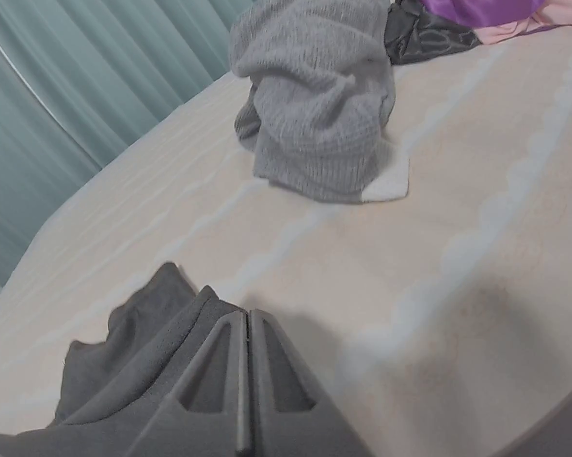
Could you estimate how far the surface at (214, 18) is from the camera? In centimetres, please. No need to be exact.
around 94 centimetres
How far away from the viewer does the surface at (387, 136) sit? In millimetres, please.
around 169 millimetres
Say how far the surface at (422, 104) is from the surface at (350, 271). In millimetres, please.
around 145 millimetres
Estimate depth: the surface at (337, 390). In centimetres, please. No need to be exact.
around 9 centimetres
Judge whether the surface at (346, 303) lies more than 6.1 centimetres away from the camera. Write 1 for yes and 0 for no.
1
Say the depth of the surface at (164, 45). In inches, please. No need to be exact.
around 36 inches
